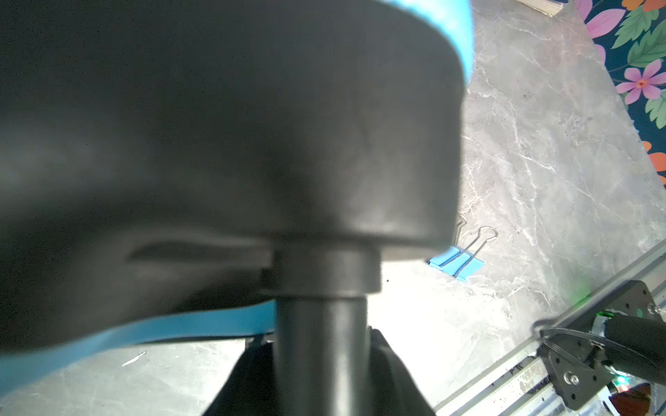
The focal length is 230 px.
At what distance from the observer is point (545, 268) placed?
30.5 cm

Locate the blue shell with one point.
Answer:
(180, 328)

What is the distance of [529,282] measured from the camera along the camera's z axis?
11.66 inches

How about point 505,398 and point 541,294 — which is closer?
point 505,398

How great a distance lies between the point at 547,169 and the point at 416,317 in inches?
11.19

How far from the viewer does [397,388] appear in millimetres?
60

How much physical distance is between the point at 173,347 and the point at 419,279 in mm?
256

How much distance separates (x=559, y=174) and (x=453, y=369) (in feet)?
0.984

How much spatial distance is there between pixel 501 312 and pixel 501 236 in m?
0.087

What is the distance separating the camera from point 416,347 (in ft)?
0.832

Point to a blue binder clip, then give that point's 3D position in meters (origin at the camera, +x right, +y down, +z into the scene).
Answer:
[455,261], at (0.152, 0.054, 0.260)

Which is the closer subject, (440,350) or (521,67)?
(440,350)

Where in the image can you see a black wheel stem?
(321,316)

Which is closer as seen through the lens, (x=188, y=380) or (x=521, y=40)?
(x=188, y=380)

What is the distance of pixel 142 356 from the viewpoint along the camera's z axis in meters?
0.202

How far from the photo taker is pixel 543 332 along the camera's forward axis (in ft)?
0.913

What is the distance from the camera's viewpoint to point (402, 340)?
25.2cm

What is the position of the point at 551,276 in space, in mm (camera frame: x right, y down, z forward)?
(304, 82, 304)

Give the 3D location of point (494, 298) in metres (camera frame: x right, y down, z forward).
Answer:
(0.213, 0.101, 0.282)

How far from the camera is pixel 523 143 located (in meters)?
0.329
